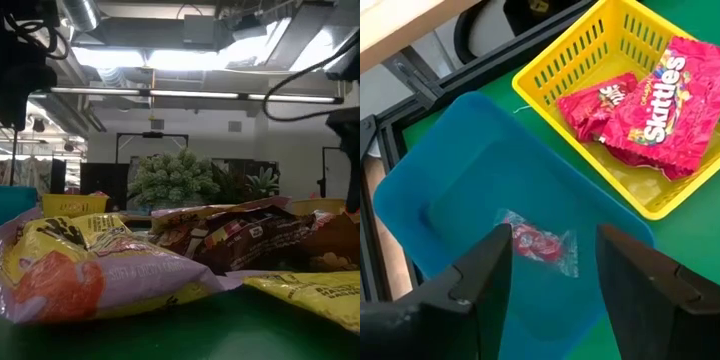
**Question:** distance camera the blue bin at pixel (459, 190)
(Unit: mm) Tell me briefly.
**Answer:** Estimated at 309 mm.

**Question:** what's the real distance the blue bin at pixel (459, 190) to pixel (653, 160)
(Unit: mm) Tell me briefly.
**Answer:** 175 mm or so.

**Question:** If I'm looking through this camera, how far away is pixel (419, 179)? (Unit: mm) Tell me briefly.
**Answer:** 282 mm, roughly.

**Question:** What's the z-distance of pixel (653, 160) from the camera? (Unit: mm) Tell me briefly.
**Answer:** It's roughly 250 mm from the lens.

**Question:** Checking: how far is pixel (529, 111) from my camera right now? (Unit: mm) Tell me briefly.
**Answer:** 318 mm, roughly.

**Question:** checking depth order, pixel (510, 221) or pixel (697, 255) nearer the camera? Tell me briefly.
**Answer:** Closer: pixel (697, 255)

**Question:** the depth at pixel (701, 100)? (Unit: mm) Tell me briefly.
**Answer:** It's roughly 231 mm from the lens.

